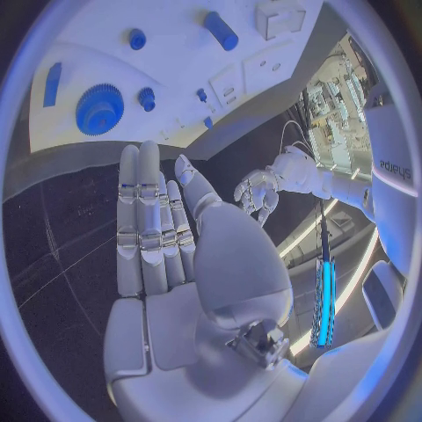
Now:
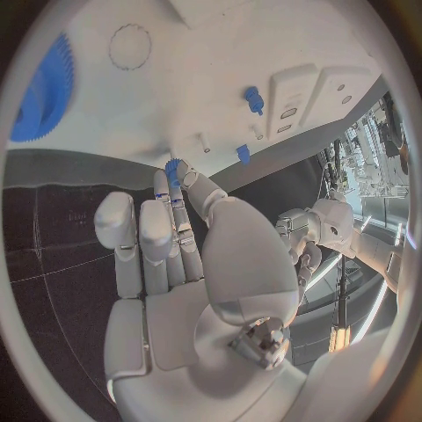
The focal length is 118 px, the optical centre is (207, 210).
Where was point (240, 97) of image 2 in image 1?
[195, 96]
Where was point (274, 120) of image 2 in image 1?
[221, 99]
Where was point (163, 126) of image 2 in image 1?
[158, 120]
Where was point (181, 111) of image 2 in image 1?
[166, 111]
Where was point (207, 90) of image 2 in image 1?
[177, 100]
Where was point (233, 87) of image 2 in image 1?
[190, 93]
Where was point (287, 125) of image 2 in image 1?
[233, 98]
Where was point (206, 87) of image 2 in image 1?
[176, 99]
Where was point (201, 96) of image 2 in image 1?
[175, 102]
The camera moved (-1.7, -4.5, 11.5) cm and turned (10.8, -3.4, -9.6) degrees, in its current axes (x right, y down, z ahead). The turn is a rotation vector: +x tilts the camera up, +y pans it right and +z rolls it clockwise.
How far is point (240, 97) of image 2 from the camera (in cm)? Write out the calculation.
Same point in image 1: (195, 96)
Lens distortion: too large to triangulate
Estimated depth ~ 9.0 cm
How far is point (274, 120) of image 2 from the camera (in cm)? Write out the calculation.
Same point in image 1: (221, 99)
Lens distortion: too large to triangulate
Estimated depth ~ 12.3 cm
